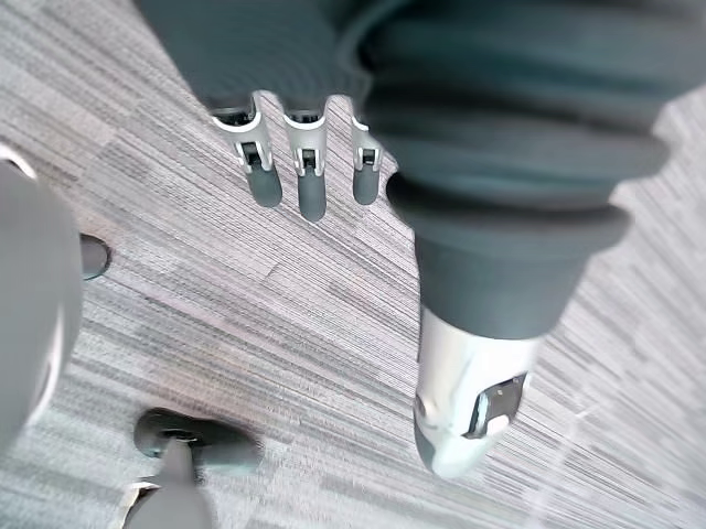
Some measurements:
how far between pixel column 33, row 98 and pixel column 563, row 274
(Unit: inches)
26.0 in
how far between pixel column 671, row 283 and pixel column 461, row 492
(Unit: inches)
41.1 in
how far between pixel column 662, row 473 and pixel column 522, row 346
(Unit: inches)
63.7 in
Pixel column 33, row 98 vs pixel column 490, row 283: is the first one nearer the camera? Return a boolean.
False
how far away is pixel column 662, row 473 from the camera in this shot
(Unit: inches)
45.0 in
